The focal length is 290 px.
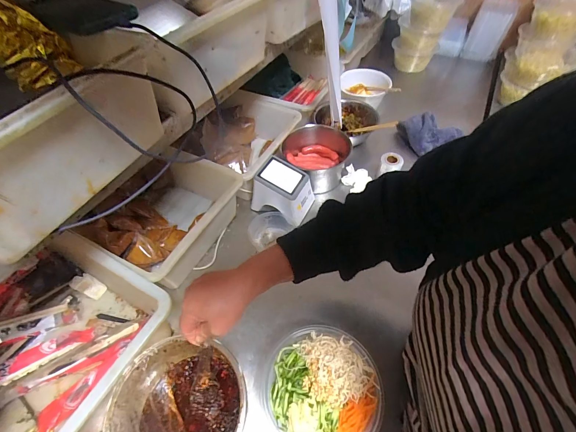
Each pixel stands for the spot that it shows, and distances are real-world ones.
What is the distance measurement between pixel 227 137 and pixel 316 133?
0.797ft

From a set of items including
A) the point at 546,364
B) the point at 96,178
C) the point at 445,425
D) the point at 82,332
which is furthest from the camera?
the point at 82,332

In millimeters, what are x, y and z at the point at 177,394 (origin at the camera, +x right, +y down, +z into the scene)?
(-171, 276, 443)

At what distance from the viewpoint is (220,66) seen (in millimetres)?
450

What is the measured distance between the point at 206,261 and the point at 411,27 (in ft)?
3.275

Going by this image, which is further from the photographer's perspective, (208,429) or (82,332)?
(82,332)

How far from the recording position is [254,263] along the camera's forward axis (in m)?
0.360

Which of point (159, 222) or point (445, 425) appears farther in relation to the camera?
point (159, 222)

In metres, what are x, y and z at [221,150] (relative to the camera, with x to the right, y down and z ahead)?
(-0.179, -0.177, 0.769)

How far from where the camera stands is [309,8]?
1.885ft

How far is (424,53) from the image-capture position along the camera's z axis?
1042 mm

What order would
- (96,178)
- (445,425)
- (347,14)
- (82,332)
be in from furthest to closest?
(347,14), (82,332), (96,178), (445,425)

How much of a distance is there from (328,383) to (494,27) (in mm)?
1320

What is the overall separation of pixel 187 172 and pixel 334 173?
1.124ft

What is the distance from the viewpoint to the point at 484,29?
104.4 cm

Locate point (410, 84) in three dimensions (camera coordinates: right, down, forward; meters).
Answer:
(0.474, -0.512, 1.113)

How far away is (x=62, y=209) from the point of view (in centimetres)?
29.3

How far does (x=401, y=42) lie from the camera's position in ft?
3.425

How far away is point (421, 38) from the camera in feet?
3.215

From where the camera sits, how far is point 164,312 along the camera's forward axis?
423 millimetres

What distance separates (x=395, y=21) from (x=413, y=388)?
4.212ft

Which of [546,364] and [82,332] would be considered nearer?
[546,364]

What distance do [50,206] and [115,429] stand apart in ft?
0.960
